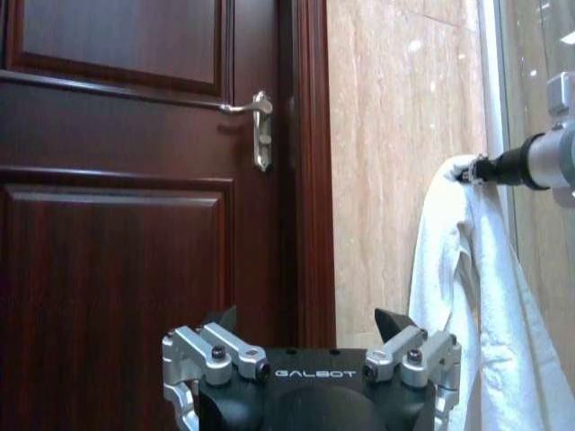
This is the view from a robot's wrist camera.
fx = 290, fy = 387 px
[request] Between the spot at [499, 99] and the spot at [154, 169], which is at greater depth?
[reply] the spot at [499, 99]
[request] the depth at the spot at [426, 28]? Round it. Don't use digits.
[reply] seventy-eight centimetres
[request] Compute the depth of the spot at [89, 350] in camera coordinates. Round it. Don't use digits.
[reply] fifty-five centimetres
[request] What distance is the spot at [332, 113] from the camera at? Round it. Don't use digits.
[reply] sixty-six centimetres
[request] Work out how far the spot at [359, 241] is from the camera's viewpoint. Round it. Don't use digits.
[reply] sixty-five centimetres
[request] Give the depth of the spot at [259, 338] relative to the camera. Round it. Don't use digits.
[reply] sixty-six centimetres
